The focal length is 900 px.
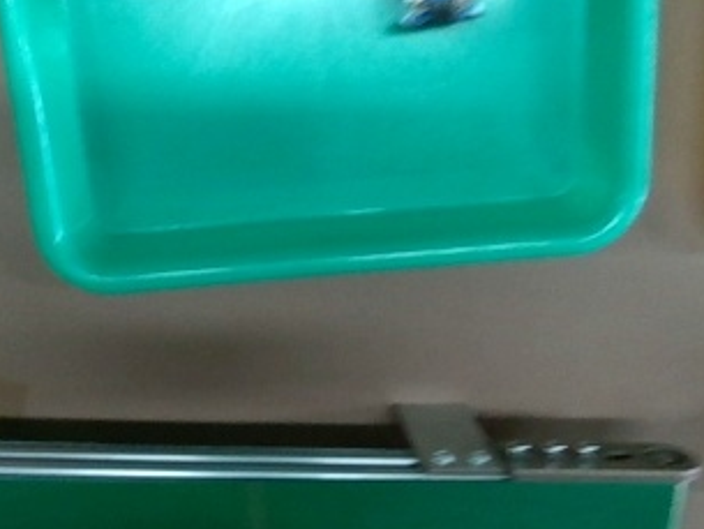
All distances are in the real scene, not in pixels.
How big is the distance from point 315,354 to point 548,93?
151 mm

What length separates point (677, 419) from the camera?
0.437 m

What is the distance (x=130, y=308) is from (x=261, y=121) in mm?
101

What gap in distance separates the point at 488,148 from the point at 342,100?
2.58 inches

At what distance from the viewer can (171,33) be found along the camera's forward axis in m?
0.369

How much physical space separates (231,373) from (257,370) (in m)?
0.012

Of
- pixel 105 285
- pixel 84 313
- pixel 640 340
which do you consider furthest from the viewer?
pixel 640 340

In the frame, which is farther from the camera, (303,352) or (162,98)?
(303,352)

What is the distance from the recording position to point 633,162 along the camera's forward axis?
377mm

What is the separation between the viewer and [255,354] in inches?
16.02

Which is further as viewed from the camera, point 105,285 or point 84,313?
point 84,313

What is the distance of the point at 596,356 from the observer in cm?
42.4

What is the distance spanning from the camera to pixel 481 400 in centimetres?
42.4

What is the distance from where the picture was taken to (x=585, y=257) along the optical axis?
410 millimetres

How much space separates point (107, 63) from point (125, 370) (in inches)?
5.34

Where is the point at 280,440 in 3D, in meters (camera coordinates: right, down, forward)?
(-0.035, 0.084, 0.420)

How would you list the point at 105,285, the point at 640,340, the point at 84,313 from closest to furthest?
the point at 105,285, the point at 84,313, the point at 640,340

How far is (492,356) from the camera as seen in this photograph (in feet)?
1.374

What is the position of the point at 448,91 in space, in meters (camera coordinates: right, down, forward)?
(0.039, -0.071, 0.386)

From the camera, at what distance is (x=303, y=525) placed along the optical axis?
0.356 m

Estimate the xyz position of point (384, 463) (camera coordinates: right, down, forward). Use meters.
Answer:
(0.013, 0.082, 0.365)

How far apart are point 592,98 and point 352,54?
0.101m

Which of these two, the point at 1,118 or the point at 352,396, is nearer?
the point at 1,118
